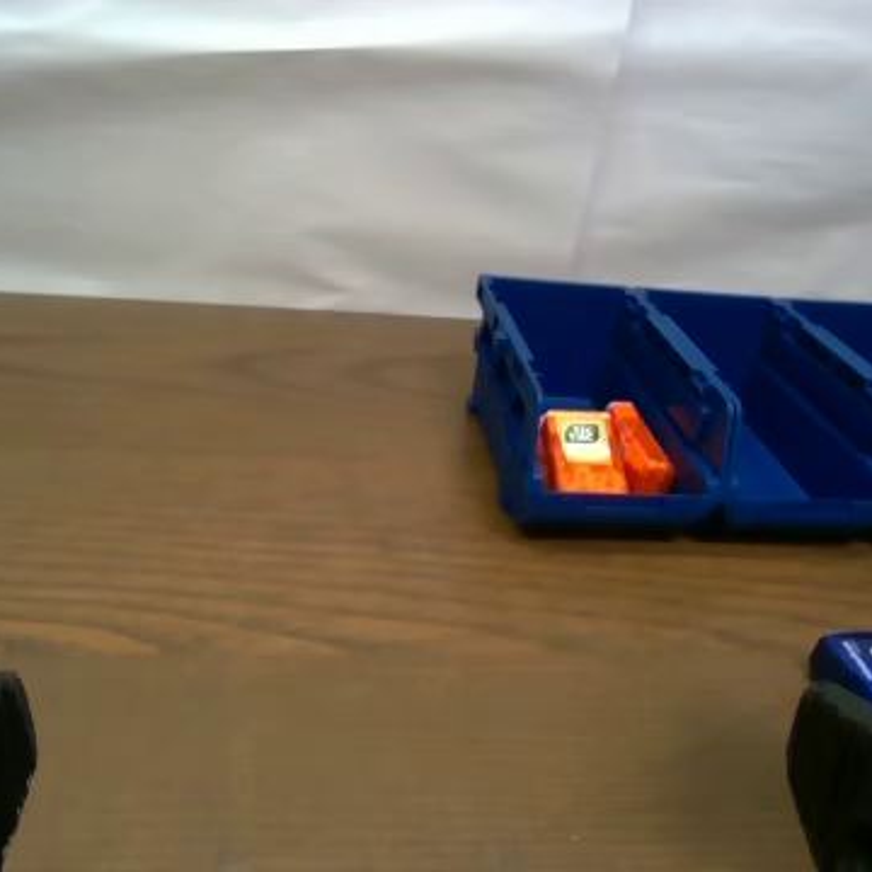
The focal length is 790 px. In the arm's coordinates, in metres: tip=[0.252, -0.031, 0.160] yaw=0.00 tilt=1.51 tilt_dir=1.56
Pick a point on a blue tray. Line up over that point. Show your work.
Blue tray: pixel (848, 495)
Where the gripper would land: below the image
Gap right in the image: about 0.242 m
Gap up in the image: about 0.294 m
Image right, in the arm's axes = (cos(yaw), sin(yaw)) = (cos(0.00), sin(0.00)) = (1.000, 0.000)
Image up, in the arm's axes = (-sin(yaw), cos(yaw)) = (0.000, 1.000)
Move = gap right * image right + gap up * image up = 0.242 * (1.000, 0.000) + 0.294 * (0.000, 1.000) = (0.242, 0.294) m
Target = tip + move = (0.252, -0.031) + (0.242, 0.294) = (0.494, 0.263) m
Distance to move = sqrt(0.242^2 + 0.294^2) = 0.381 m
Lined up already (within 0.02 m)? 0.381 >= 0.02, so no
